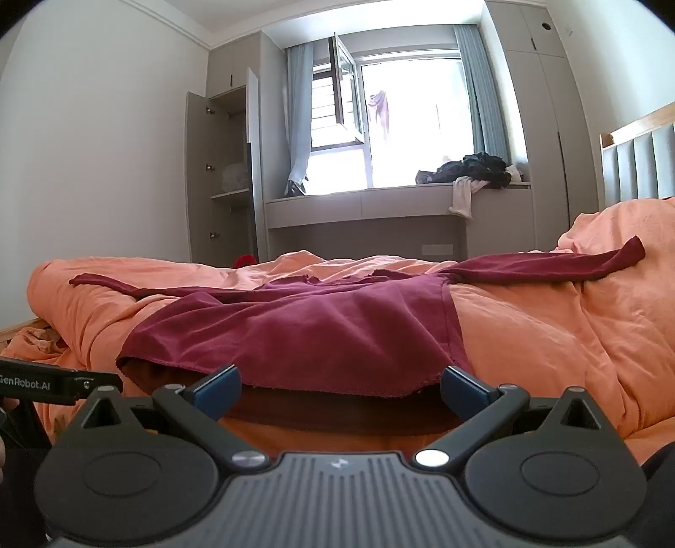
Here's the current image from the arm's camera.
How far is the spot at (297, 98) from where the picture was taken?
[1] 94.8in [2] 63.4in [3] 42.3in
[1]

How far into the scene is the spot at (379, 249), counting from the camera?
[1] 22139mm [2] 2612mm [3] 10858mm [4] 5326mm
[2]

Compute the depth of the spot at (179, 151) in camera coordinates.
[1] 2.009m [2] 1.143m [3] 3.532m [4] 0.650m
[1]

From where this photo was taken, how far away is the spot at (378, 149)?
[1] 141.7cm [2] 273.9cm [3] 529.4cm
[2]

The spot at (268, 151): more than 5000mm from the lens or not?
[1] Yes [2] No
[2]

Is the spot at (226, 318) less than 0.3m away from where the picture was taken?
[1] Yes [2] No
[2]

